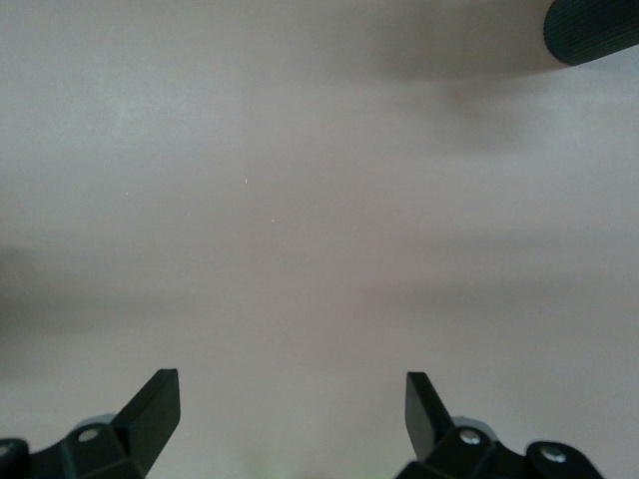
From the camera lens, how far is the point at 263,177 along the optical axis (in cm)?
54.6

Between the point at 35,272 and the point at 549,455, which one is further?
the point at 35,272

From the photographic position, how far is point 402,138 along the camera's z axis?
535mm

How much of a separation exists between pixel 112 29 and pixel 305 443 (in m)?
0.680

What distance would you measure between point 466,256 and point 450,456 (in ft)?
1.670

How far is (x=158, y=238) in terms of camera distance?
0.566 metres

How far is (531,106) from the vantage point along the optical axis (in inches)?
20.69

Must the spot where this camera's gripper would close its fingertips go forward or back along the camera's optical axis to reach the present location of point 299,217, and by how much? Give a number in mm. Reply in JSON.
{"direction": "forward", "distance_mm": 395}

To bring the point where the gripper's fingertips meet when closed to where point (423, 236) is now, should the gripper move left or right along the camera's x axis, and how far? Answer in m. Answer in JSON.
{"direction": "right", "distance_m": 0.160}

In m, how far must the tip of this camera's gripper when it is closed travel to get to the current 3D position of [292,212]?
0.408

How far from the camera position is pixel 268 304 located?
1.930ft

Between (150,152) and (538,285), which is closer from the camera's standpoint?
(150,152)

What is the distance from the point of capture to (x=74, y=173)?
0.545m

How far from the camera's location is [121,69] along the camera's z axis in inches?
20.26

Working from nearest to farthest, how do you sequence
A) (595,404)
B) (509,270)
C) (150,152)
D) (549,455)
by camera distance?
1. (549,455)
2. (150,152)
3. (509,270)
4. (595,404)

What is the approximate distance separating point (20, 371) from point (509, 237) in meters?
0.791

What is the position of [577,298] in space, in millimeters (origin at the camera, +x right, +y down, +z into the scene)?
(392, 89, 587)

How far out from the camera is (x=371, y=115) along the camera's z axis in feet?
1.733

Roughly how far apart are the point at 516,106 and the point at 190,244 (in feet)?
1.642

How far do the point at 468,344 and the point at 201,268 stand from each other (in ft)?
1.406

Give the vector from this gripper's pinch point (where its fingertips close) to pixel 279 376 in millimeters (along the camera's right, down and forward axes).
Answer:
(-58, 157, 452)

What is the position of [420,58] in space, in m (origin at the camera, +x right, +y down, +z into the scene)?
(0.132, -0.244, 0.512)

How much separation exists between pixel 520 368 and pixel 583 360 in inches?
3.95

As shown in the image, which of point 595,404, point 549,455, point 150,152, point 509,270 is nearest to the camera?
point 549,455

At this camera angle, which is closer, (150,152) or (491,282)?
(150,152)

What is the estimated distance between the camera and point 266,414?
63.1 cm

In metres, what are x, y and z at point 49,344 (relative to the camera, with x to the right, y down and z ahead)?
(-0.430, 0.164, 0.603)
